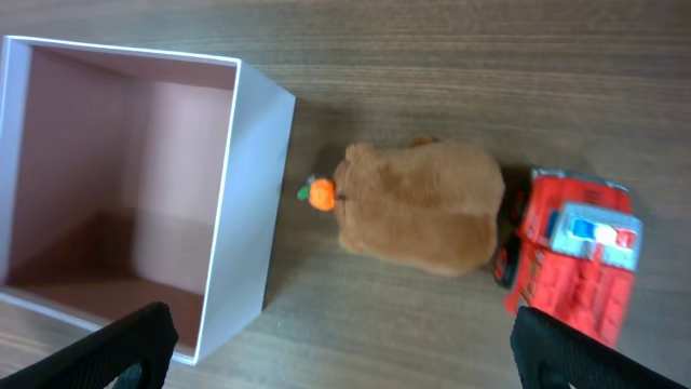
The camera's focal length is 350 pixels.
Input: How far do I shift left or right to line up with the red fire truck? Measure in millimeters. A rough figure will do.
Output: 123 millimetres right
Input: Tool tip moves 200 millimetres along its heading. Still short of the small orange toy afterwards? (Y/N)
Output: N
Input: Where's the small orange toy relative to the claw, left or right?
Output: left
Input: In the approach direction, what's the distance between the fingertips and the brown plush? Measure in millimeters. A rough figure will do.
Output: 103 millimetres
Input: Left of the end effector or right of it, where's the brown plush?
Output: right
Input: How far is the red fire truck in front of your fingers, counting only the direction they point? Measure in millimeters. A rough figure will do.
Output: 87 millimetres
